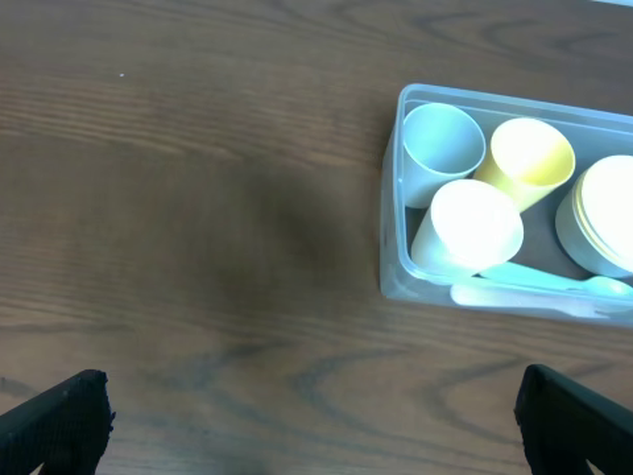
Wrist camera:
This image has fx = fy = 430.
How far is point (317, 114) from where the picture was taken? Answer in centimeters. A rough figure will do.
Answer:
49 cm
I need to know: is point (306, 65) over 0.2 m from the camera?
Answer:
yes
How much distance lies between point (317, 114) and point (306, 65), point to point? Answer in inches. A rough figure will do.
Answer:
3 in
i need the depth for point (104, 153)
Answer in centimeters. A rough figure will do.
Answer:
43 cm
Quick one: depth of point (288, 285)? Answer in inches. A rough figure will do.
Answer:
16 in
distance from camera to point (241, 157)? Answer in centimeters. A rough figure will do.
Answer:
45 cm
